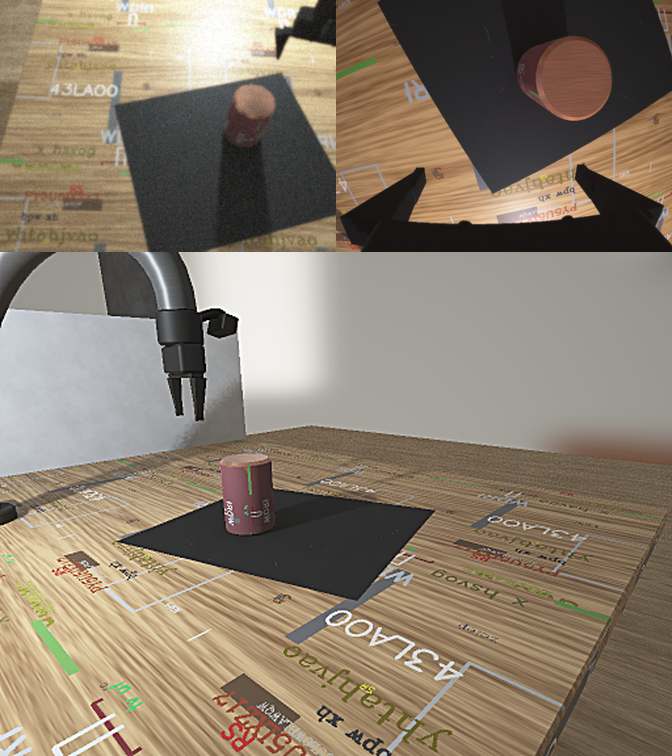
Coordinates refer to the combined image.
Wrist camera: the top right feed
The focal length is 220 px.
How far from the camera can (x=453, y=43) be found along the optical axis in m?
0.257

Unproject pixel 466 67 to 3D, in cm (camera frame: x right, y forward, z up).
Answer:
(-4.7, 26.8, 7.4)

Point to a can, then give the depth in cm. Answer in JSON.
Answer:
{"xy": [566, 77], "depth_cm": 17.2}

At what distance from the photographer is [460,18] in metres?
0.249

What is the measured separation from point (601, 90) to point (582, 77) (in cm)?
2.2

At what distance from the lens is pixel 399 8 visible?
235 mm

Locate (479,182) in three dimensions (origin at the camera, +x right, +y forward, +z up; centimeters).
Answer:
(-3.6, 31.4, -8.4)

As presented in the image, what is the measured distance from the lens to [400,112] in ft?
0.900

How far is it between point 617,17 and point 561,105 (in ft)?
0.669

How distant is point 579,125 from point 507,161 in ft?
0.387

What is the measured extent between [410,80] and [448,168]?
13.4 centimetres

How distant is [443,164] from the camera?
30.1 centimetres

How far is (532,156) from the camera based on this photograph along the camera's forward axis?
1.017ft

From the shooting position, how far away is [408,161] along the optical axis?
295mm

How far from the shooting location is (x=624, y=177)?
341 mm
